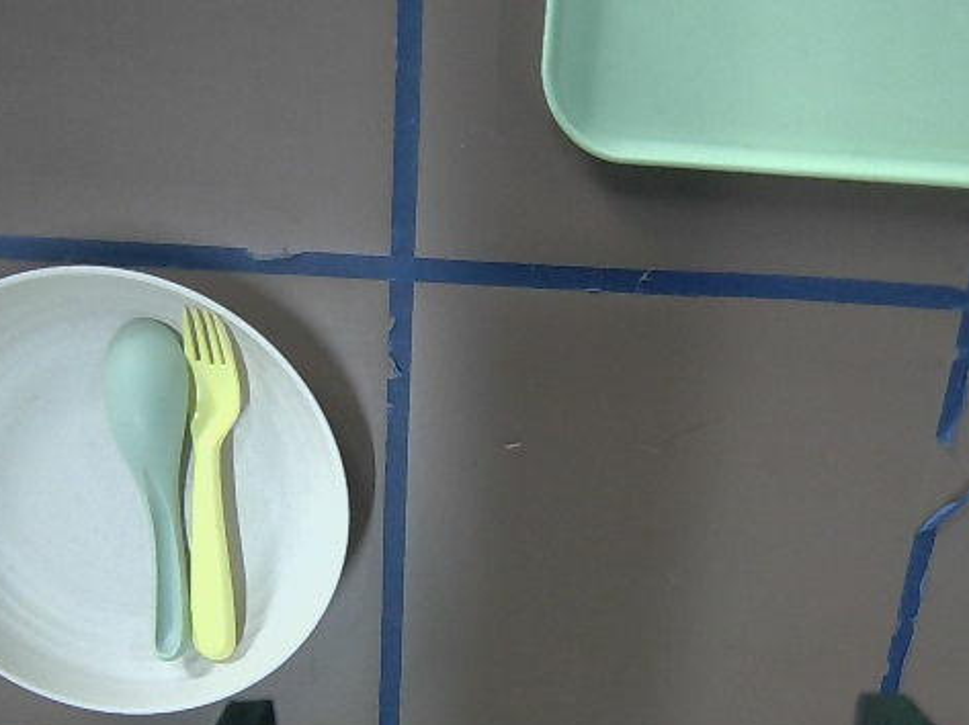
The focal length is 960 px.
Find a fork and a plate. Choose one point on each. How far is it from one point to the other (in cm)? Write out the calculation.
Fork: pixel (212, 357), depth ~ 40.1 cm
Plate: pixel (15, 517), depth ~ 43.3 cm
Difference in the image plane ~ 12.0 cm
Depth difference = 43.3 - 40.1 = 3.2 cm
Distance = sqrt(difference in the image plane**2 + depth difference**2) = sqrt(12.0**2 + 3.2**2) = 12.4 cm
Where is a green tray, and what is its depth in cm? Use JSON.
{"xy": [957, 93], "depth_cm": 37.4}
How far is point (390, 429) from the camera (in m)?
0.422
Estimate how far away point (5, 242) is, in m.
0.397
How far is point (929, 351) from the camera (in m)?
0.408
